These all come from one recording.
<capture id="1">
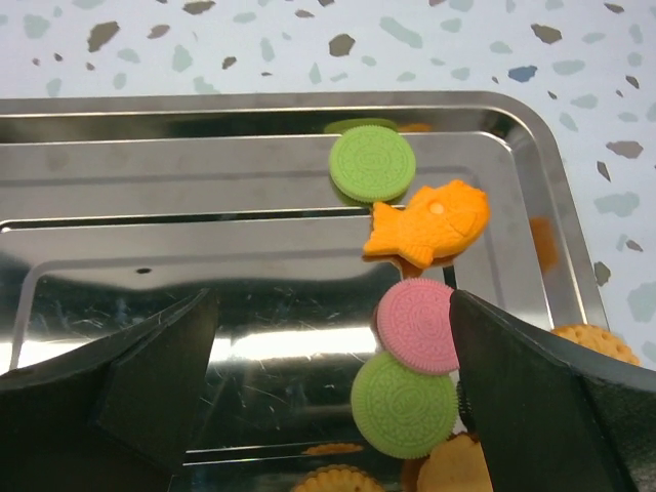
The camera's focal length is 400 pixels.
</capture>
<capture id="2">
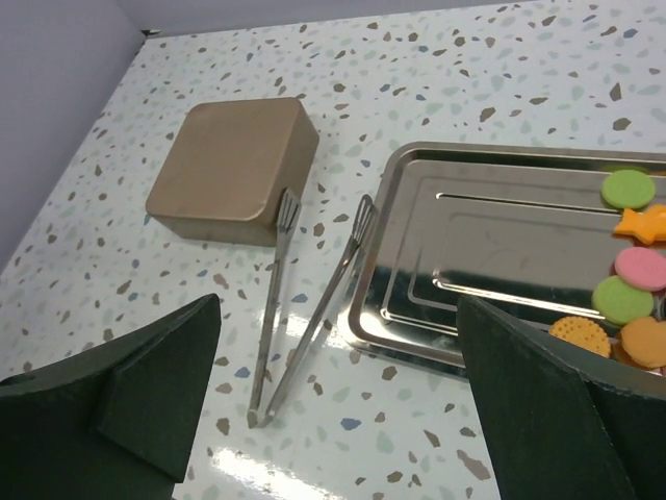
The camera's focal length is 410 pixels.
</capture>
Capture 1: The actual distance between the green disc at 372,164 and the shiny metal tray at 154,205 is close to 11.0 cm.
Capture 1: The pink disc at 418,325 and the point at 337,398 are 4.6 cm apart.
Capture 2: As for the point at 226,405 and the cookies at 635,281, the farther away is the point at 226,405.
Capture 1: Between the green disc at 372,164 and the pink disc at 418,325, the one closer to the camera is the pink disc.
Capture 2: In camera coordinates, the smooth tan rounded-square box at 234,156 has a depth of 50.4 cm.
